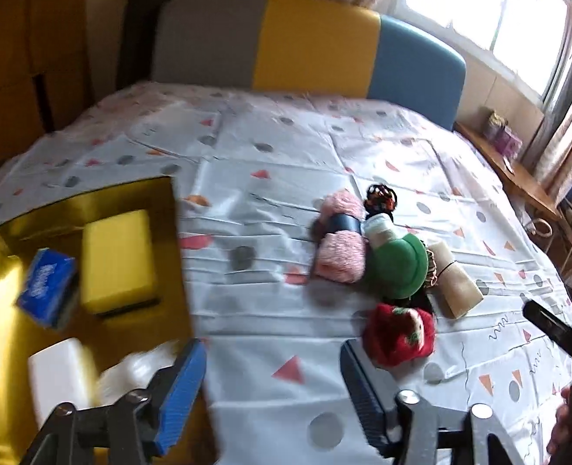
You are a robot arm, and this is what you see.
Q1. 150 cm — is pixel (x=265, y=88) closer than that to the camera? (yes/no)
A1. Yes

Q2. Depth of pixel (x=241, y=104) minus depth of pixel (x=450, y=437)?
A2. Around 48.5 cm

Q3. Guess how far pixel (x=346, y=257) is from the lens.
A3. Around 26.0 cm

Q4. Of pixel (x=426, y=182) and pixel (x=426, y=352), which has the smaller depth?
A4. Pixel (x=426, y=352)

